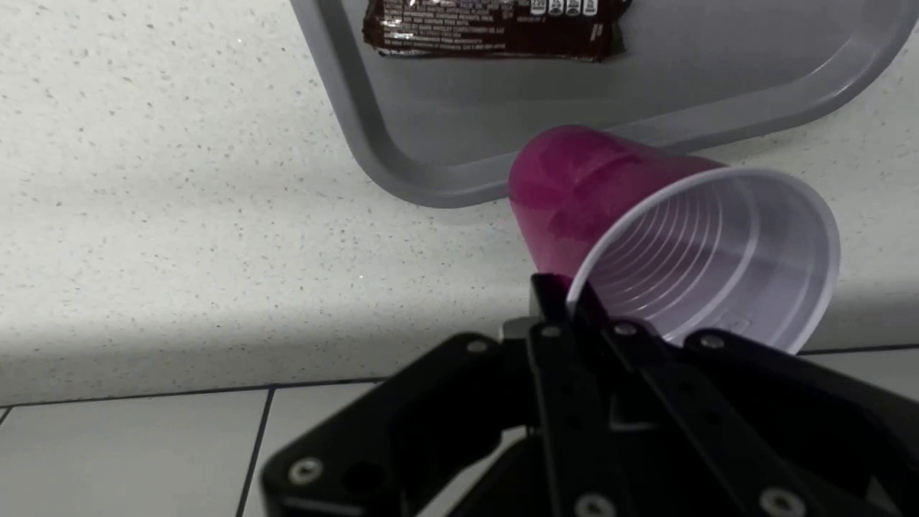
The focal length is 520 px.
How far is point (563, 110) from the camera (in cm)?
30.1
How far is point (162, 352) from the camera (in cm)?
39.5
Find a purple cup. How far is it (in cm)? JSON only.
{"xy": [697, 239], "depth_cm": 20.3}
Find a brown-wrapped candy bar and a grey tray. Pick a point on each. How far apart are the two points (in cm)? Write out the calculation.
Brown-wrapped candy bar: at (413, 27), depth ≈ 24.3 cm
Grey tray: at (735, 69), depth ≈ 29.5 cm
Offset in the image plane ≈ 17.6 cm
Depth offset = 29.5 - 24.3 = 5.2 cm
Straight-line distance = √(offset in the image plane² + depth offset²) = √(17.6² + 5.2²) = 18.4 cm
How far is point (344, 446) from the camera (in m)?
0.089
